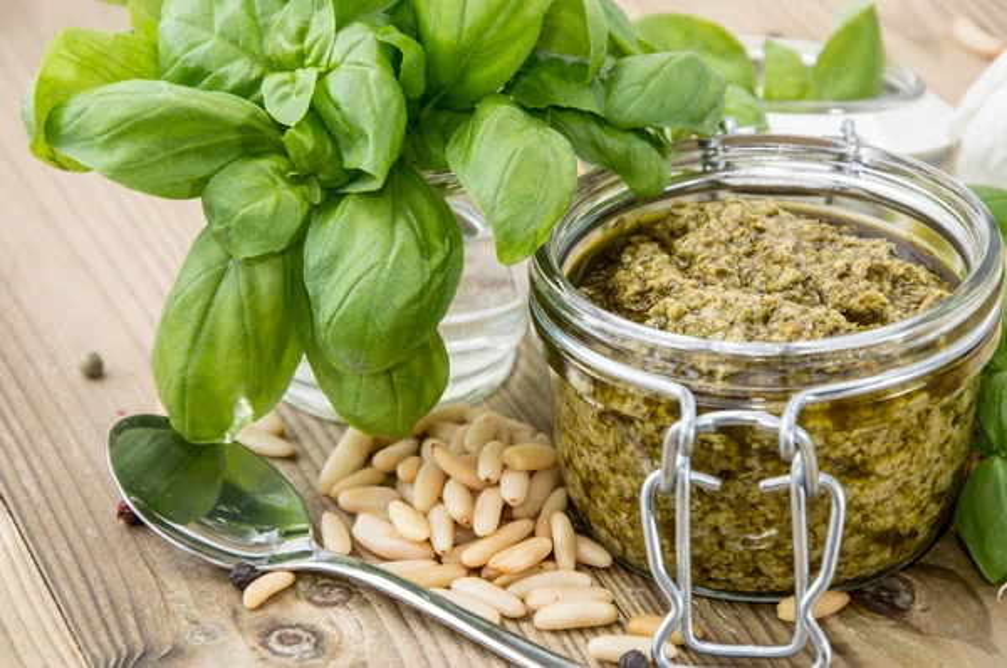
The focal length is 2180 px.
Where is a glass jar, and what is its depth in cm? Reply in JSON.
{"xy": [809, 383], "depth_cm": 40.8}
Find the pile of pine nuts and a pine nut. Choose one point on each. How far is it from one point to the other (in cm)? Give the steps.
Pile of pine nuts: pixel (470, 516), depth ≈ 46.5 cm
Pine nut: pixel (564, 596), depth ≈ 44.1 cm
Offset across the image ≈ 2.4 cm
Depth offset = 46.5 - 44.1 = 2.4 cm
Distance = sqrt(offset across the image^2 + depth offset^2) = sqrt(2.4^2 + 2.4^2) = 3.4 cm
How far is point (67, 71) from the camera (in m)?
0.43
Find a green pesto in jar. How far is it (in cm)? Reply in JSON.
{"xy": [777, 306], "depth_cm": 42.4}
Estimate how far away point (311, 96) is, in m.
0.42
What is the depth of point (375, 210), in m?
0.42
